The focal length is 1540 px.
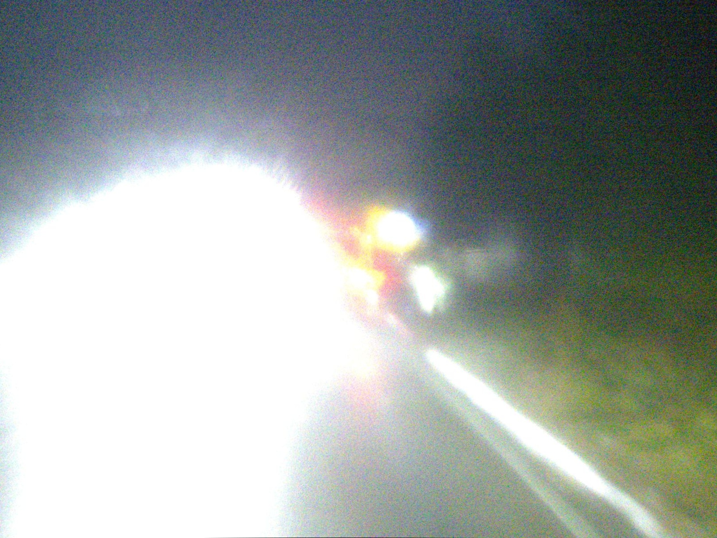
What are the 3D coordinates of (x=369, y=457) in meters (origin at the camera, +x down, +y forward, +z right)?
(1.29, 10.59, 0.08)

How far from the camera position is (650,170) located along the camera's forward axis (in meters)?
23.7

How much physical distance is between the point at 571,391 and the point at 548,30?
1737 centimetres

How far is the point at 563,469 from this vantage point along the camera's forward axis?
9.96m

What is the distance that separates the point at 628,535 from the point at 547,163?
22241mm

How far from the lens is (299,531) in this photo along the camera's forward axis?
7.89 meters

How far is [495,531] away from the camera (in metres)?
7.93

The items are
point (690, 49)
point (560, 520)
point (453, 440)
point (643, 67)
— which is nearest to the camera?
point (560, 520)

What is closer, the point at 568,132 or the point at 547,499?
the point at 547,499

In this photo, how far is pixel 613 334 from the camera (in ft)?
57.8

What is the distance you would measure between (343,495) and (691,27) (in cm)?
1138

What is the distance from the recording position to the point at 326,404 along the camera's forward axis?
14.2 m

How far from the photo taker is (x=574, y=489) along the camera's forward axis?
923 cm

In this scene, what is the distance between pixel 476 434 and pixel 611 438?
6.36ft

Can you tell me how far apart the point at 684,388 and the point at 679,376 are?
2.19ft

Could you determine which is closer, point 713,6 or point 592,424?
point 592,424

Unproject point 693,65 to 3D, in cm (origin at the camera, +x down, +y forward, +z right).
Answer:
(-256, 1949, 424)

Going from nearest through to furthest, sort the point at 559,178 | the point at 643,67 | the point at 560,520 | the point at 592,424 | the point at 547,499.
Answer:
the point at 560,520 → the point at 547,499 → the point at 592,424 → the point at 643,67 → the point at 559,178

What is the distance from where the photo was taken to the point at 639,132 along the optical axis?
22614mm

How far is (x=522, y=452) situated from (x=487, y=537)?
10.7ft

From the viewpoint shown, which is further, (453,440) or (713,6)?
(713,6)

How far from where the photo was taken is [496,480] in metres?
10.1

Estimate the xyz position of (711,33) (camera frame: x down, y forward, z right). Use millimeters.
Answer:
(-2937, 19388, 4438)
